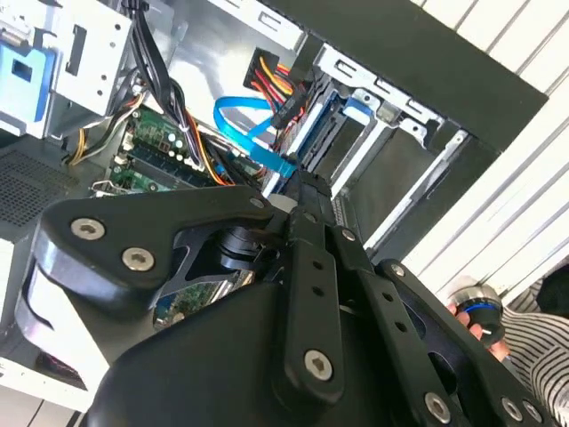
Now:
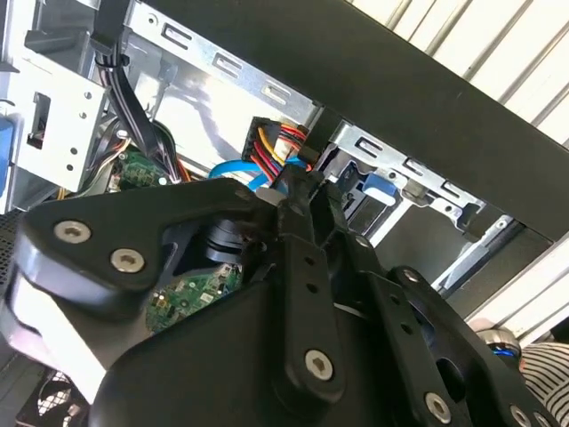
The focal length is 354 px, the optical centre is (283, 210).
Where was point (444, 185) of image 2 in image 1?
[409, 102]
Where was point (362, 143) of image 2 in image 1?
[340, 65]
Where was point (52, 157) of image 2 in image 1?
[86, 83]
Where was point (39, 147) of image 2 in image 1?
[75, 74]
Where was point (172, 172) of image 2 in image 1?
[182, 120]
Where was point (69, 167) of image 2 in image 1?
[99, 92]
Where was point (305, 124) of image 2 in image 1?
[293, 48]
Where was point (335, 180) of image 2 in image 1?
[321, 107]
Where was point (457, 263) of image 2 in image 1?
[424, 177]
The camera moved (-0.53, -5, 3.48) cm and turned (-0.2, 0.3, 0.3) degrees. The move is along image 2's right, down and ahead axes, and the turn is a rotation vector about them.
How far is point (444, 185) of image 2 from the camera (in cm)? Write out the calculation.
Same point in image 1: (409, 102)
Lens distortion: small
With the camera's turn undone = (409, 102) rotated by (0.2, -0.3, -0.3) degrees = (406, 100)
Shift in y = 100 − 185 = -85 px
Pixels from centre = 100 − 210 = -110 px
Depth = (focal length × move down − pixels from centre × move ahead) ÷ shift = (354 × (-5) − (-110) × 3.48) ÷ (-85) = (-1770 − (-382.8)) ÷ (-85) = -1387.2 ÷ (-85) = 16.3 cm
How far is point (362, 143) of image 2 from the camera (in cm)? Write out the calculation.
Same point in image 1: (340, 65)
Lens distortion: small
With the camera's turn undone = (340, 65) rotated by (0.2, -0.3, -0.3) degrees = (337, 63)
Shift in y = 63 − 143 = -80 px
Pixels from centre = 63 − 210 = -147 px
Depth = (focal length × move down − pixels from centre × move ahead) ÷ shift = (354 × (-5) − (-147) × 3.48) ÷ (-80) = (-1770 − (-511.56)) ÷ (-80) = -1258.44 ÷ (-80) = 15.7 cm
